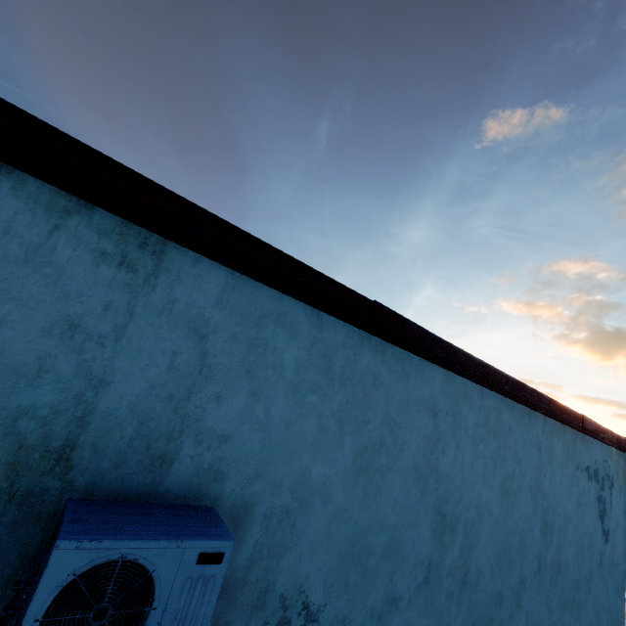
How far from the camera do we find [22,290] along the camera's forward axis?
1.55m

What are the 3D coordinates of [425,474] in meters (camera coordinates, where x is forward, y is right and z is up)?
(3.11, 1.12, -1.61)

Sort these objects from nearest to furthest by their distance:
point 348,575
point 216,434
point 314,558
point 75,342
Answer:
point 75,342 < point 216,434 < point 314,558 < point 348,575

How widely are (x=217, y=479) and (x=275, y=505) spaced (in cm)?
50

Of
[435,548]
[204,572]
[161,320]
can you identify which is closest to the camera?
[204,572]

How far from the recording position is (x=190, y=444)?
1.93 meters

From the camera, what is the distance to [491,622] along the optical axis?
141 inches

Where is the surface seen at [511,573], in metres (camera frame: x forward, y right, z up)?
(3.87, 2.45, -3.22)

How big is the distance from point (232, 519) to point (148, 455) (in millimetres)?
721

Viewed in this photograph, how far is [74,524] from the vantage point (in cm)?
137

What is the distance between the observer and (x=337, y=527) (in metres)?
2.50

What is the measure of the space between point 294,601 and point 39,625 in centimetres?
165

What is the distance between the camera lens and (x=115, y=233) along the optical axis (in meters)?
1.78

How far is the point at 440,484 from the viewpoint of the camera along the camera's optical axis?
3.23 metres

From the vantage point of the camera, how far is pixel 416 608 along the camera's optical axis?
2.93 m

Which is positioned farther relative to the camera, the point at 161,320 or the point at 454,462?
the point at 454,462

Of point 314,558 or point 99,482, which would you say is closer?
point 99,482

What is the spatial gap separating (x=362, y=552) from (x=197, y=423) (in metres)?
1.86

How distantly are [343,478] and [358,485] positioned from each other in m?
0.18

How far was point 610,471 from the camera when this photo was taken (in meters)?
6.05

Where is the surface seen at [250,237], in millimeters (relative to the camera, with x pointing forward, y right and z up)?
(2139, -424, 518)

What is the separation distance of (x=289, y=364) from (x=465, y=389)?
2.32m
